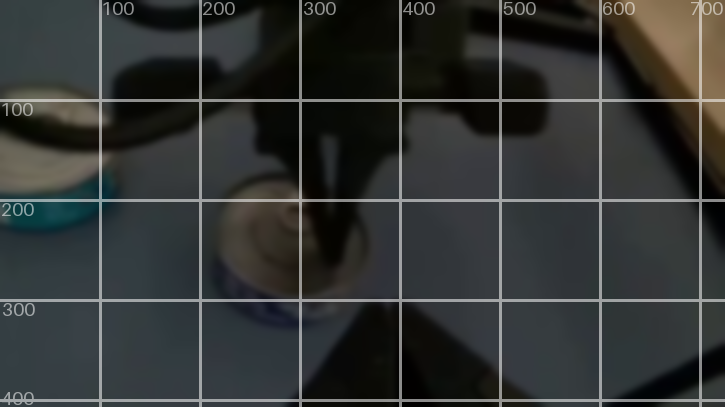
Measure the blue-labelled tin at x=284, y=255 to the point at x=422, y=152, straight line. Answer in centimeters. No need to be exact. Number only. 17
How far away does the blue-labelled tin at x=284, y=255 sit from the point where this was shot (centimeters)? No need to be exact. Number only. 27
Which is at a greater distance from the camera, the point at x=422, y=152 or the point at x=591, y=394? point at x=422, y=152
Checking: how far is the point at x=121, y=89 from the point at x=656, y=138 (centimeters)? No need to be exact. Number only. 49
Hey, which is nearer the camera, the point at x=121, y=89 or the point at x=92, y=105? point at x=121, y=89
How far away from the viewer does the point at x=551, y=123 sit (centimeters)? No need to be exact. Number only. 49
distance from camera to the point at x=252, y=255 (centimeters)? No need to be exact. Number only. 27
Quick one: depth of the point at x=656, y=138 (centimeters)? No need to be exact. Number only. 52
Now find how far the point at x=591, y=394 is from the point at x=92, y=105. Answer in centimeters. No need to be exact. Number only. 34
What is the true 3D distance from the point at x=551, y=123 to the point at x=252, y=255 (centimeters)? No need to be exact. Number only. 33
